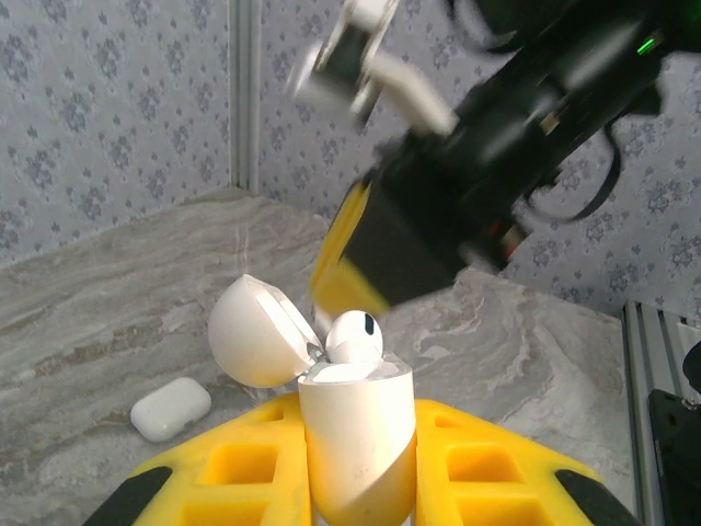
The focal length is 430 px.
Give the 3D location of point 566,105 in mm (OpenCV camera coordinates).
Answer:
(97, -73, 197)

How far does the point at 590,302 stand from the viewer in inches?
26.74

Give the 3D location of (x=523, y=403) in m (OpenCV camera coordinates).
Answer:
(0.170, 0.143, 0.436)

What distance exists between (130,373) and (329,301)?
28.8 centimetres

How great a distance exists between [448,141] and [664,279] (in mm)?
601

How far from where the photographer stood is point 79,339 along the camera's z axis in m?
0.43

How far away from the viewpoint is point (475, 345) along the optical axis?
509 millimetres

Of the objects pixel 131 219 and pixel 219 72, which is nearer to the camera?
pixel 131 219

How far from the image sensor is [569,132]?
20.2 cm

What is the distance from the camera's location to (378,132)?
73.7cm

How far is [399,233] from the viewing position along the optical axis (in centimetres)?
19.4

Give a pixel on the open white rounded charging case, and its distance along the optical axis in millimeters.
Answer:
(358, 449), 68 millimeters

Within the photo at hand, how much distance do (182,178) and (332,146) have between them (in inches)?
10.84

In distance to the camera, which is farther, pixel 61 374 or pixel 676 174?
pixel 676 174

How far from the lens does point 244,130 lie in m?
0.84

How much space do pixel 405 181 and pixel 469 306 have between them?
0.42 meters

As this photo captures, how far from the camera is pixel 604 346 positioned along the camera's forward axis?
0.54m

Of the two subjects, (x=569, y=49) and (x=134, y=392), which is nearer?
(x=569, y=49)
